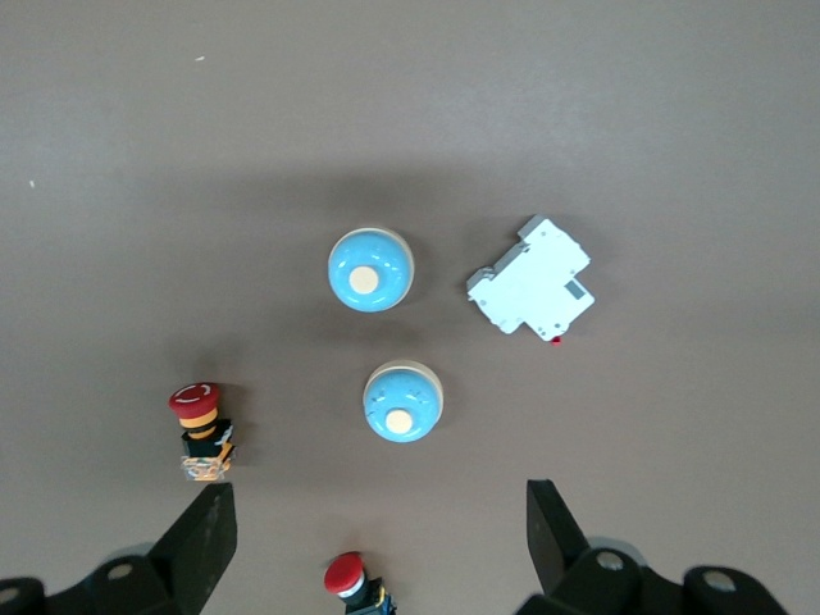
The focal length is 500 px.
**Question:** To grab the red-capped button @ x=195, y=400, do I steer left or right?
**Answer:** Left, as far as I can tell.

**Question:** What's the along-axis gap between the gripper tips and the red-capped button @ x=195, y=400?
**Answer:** 9.0 inches along the approach axis.

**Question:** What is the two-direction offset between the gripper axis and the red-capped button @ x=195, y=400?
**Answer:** The gripper should go 6.3 inches to the left and 1.6 inches down.

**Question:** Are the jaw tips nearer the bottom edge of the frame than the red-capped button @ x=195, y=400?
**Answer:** Yes.

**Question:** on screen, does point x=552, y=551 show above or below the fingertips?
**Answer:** In the photo, point x=552, y=551 is below the fingertips.

